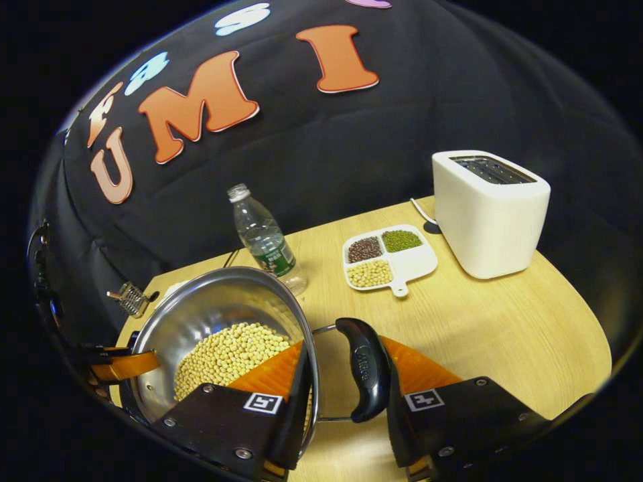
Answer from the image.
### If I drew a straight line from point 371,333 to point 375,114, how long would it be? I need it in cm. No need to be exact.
Approx. 54 cm

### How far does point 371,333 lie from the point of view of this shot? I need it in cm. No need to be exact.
Approx. 11 cm

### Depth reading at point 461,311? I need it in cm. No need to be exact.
Approx. 23 cm

